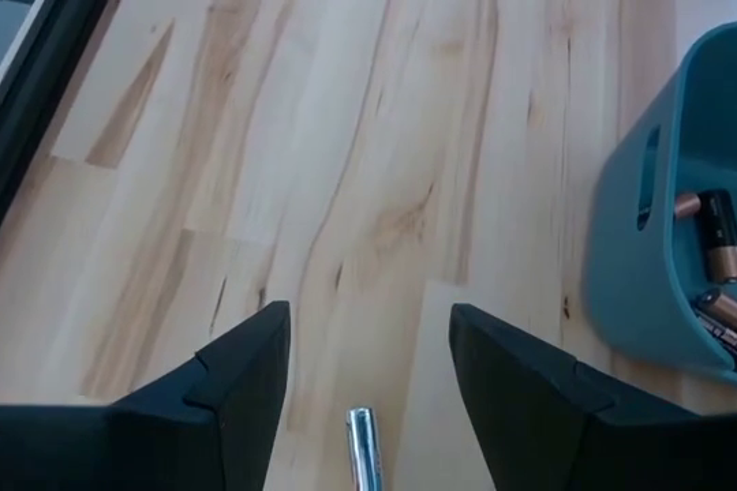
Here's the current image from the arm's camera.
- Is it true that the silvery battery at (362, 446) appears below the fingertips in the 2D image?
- Yes.
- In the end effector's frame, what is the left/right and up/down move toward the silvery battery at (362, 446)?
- Move 0.003 metres right and 0.096 metres down.
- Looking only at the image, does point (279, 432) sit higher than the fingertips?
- No.
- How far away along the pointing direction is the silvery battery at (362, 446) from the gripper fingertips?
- About 0.062 metres, forward only.
